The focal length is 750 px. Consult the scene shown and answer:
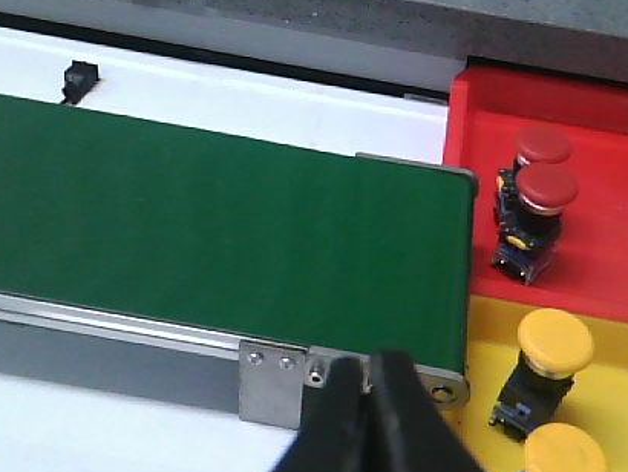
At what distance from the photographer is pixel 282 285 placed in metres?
0.40

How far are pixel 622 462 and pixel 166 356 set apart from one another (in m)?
0.26

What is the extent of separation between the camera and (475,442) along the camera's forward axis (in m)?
0.41

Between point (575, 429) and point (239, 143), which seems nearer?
point (575, 429)

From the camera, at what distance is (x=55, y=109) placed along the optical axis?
0.48 meters

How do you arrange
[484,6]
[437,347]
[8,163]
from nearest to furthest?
1. [437,347]
2. [8,163]
3. [484,6]

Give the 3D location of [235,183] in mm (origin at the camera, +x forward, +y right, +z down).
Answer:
(448, -46, -31)

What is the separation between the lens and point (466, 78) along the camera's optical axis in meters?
0.61

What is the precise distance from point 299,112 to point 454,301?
0.28 meters

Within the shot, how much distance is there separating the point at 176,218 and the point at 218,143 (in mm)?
69

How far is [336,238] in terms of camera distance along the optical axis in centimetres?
42.1

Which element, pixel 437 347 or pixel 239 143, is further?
pixel 239 143

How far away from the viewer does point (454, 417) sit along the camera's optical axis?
0.41m

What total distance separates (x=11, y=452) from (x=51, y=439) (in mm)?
19

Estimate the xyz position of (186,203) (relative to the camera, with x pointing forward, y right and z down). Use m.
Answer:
(0.433, -0.072, -0.019)

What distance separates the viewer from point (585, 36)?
1.835 ft

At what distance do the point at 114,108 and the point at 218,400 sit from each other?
0.940 ft

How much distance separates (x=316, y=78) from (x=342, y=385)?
57.4 cm

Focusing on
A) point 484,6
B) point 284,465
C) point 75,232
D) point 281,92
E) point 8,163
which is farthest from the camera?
point 281,92

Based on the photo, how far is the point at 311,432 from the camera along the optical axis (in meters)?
0.09

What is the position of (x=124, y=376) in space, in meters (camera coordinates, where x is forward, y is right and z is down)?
(0.434, -0.105, 0.078)

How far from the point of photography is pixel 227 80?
0.65 meters

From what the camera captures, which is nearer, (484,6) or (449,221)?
(449,221)
